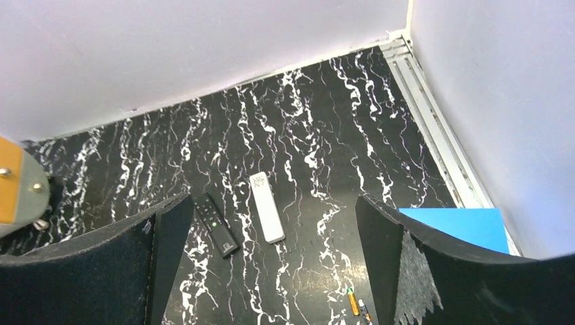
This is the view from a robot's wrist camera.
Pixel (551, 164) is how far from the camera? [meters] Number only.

0.374

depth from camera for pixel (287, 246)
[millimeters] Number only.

560

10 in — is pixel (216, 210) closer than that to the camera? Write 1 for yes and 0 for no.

0

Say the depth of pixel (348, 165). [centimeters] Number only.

61.3

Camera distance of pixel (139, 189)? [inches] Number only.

27.9

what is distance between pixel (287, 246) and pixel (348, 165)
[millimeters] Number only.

206

